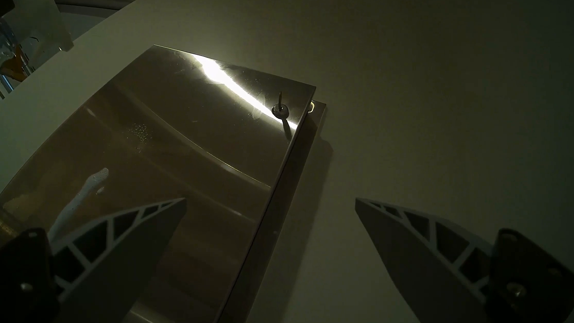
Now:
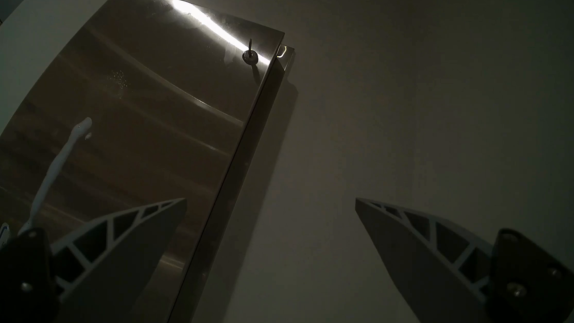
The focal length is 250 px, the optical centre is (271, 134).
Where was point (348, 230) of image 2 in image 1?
[402, 312]
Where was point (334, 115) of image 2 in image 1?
[374, 173]
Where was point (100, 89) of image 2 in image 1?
[120, 142]
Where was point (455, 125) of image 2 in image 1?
[508, 178]
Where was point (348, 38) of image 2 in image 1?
[381, 92]
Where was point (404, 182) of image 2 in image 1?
hidden
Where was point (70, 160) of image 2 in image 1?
[78, 216]
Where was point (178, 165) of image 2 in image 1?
[196, 230]
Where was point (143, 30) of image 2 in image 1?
[171, 85]
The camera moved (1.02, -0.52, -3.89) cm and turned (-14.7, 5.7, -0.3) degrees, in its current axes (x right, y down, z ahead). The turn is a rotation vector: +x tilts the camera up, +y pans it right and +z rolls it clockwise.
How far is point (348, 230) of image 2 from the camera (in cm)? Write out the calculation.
In image 1: (402, 312)
Lens distortion: too large to triangulate
Depth ≈ 33.2 cm
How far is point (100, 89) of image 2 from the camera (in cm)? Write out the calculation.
In image 1: (120, 142)
Lens distortion: too large to triangulate
Depth ≈ 30.9 cm
